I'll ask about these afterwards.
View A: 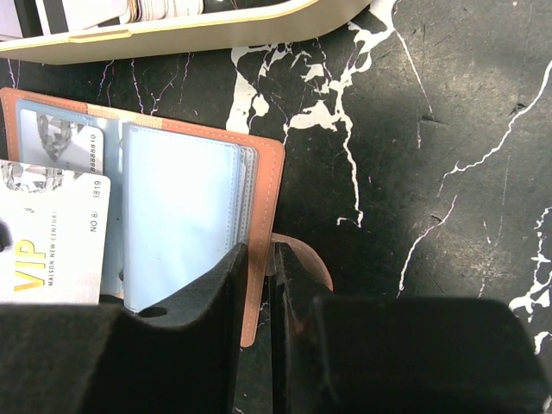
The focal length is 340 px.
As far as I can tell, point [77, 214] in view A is 6in from the camera.
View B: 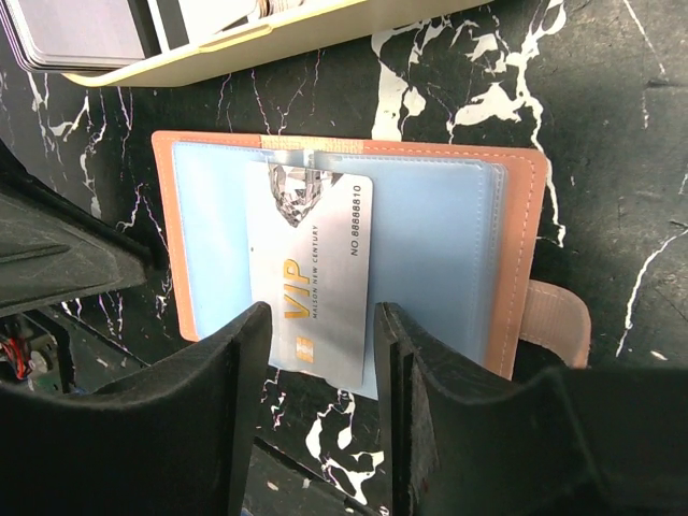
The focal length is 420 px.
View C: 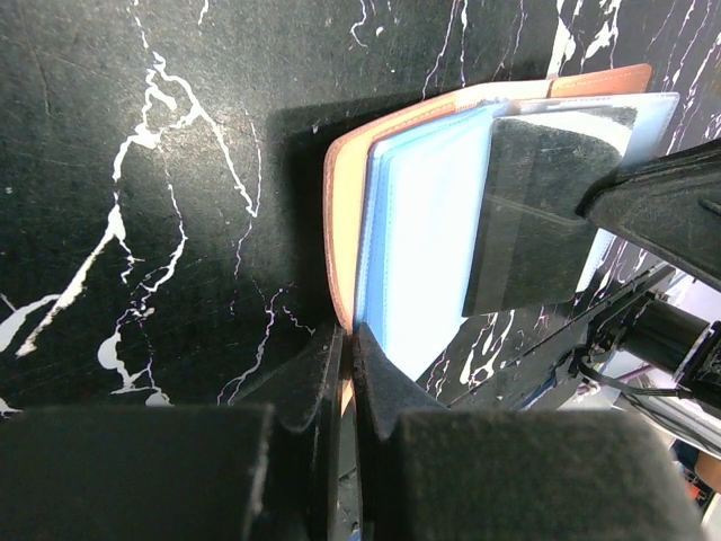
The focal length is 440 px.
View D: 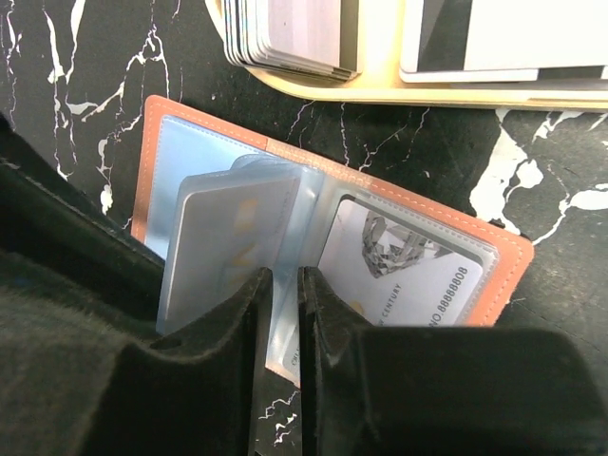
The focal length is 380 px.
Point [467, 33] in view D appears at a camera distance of 4in.
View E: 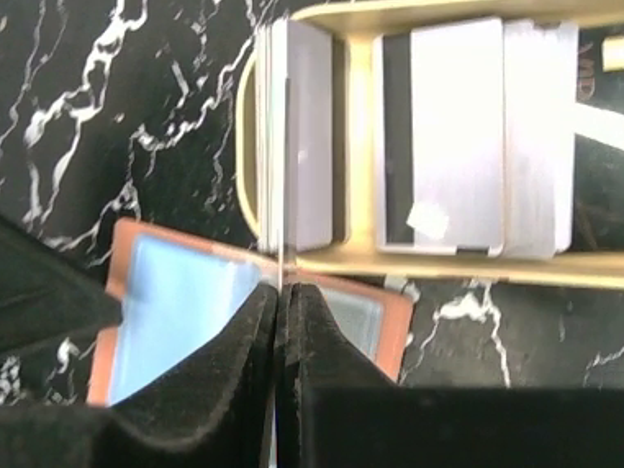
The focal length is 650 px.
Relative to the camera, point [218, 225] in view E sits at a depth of 12in.
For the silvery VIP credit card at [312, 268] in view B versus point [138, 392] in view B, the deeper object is the silvery VIP credit card at [312, 268] in view B.
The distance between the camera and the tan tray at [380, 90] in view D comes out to 3in.
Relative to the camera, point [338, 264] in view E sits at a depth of 10in.
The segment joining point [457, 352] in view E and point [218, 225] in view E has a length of 5in.
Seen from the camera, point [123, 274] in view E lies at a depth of 13in.
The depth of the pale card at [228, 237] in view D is 5in.
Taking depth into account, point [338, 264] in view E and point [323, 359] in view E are 6in apart.
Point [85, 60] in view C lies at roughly 3in from the camera.
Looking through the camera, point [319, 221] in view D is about 6in away.
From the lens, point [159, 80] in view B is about 6in away.
